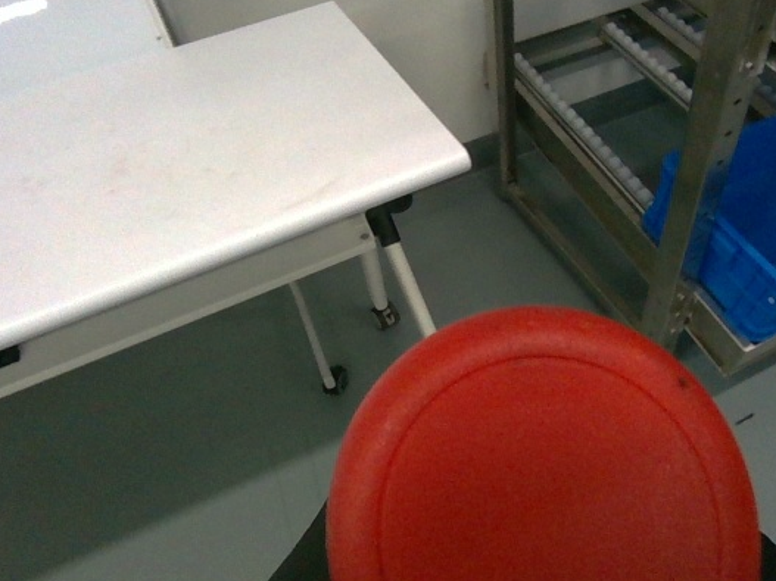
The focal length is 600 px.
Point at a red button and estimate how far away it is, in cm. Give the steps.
Pixel: (542, 462)
Endpoints: (339, 453), (741, 453)
Size in the image = 741 - 339 = 402 px
Physical size ≈ 4.9 cm
Distance = focal length · physical size / size in the image = 600 · 4.9 / 402 = 7.3 cm
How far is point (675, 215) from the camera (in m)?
0.94
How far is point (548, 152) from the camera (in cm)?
135.9
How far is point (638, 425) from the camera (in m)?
0.07
